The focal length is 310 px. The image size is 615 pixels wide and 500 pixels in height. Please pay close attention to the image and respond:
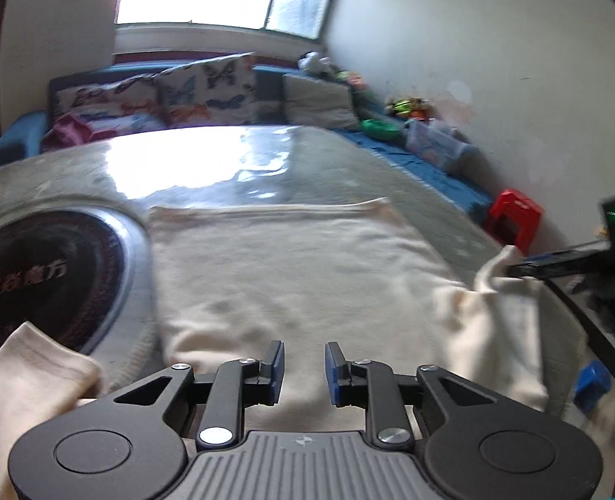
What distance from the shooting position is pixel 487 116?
5.606 ft

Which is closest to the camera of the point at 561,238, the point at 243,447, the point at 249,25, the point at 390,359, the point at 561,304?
the point at 243,447

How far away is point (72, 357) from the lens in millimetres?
141

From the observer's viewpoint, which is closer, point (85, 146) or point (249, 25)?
point (85, 146)

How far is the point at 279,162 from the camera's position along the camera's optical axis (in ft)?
1.511

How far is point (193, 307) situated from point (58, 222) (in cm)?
20.5

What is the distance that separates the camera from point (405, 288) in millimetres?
272

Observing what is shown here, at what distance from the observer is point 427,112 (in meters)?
2.081

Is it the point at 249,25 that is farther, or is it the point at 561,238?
the point at 249,25

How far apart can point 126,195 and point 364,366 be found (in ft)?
1.072

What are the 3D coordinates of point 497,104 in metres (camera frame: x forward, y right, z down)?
(1.618, 1.282, -1.018)

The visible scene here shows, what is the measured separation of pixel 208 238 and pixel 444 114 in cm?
228.1

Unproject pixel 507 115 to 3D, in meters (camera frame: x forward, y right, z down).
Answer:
(1.580, 1.328, -0.933)

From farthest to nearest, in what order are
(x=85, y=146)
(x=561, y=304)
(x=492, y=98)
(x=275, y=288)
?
(x=492, y=98) → (x=85, y=146) → (x=561, y=304) → (x=275, y=288)

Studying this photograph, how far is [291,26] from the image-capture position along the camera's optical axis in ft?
8.173

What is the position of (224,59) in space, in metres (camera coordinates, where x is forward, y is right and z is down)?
(1.561, -0.497, -1.176)

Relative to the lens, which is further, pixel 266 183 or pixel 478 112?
pixel 478 112

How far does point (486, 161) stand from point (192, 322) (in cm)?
219.4

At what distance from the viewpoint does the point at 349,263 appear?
0.284 m

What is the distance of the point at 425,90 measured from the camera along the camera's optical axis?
204.5 cm

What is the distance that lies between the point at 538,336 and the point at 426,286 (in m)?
0.155

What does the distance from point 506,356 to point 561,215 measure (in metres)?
1.896

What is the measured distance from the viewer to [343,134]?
195.7 centimetres
